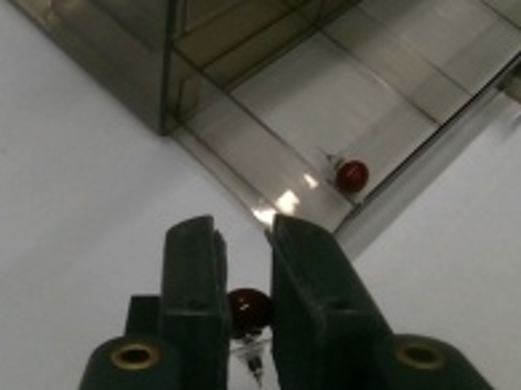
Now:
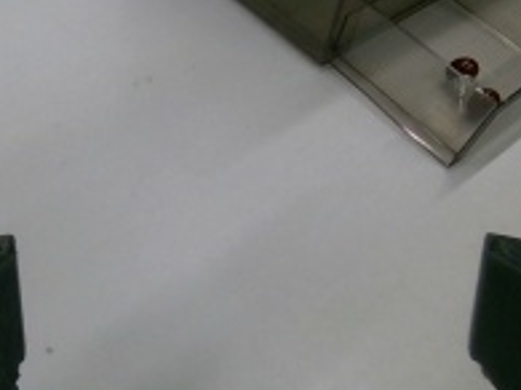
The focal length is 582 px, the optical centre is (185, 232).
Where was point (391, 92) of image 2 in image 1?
[247, 165]
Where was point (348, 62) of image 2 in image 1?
[193, 132]
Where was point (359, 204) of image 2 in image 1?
hidden
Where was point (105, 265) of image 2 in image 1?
out of view
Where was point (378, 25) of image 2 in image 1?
[233, 79]
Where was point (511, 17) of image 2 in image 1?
[394, 54]
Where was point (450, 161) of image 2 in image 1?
hidden
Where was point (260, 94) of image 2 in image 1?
[87, 181]
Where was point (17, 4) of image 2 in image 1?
out of view
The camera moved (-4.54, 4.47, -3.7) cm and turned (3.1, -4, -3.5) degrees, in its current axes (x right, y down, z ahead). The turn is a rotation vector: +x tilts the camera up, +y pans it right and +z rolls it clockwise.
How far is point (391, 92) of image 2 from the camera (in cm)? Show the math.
Same point in image 1: (247, 165)
Lens distortion: small
Without the rotation = (247, 165) rotated by (-3.1, 4, 3.5) degrees = (291, 201)
Disparity in y = 201 - 92 = 109 px
Pixels from centre = 201 - 232 = -31 px
Depth = (focal length * move down - pixels from centre * move ahead) / disparity = (582 * 4.47 - (-31) * (-3.7)) / 109 = (2601.54 - 114.7) / 109 = 2486.84 / 109 = 22.8 cm
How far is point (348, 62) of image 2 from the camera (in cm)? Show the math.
Same point in image 1: (193, 132)
Lens distortion: small
Without the rotation = (193, 132) rotated by (-3.1, 4, 3.5) degrees = (239, 166)
Disparity in x = 239 - 348 = -109 px
Pixels from centre = 239 - 185 = 54 px
Depth = (focal length * move right - pixels from centre * move ahead) / disparity = (582 * (-4.54) - 54 * (-3.7)) / (-109) = (-2642.28 - (-199.8)) / (-109) = -2442.48 / (-109) = 22.4 cm
